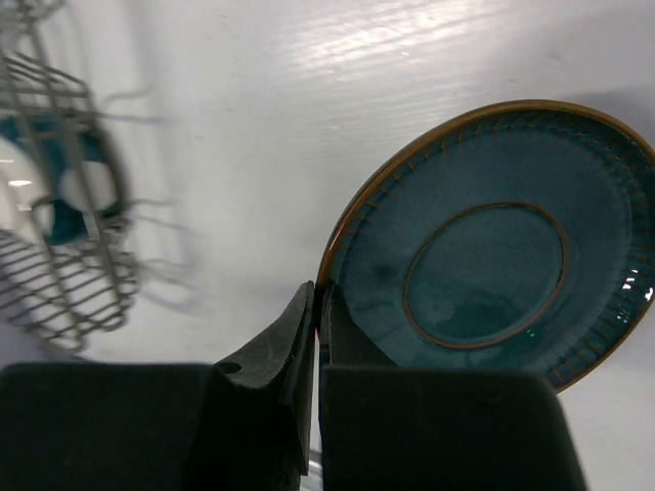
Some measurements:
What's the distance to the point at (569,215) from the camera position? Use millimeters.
151mm.
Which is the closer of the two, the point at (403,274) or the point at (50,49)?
The point at (403,274).
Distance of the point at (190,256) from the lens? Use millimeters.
331mm.
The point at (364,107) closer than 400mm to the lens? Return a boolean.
True
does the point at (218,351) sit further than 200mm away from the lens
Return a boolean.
True
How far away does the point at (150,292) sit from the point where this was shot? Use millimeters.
392mm.
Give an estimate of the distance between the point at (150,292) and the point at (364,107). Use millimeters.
297mm.
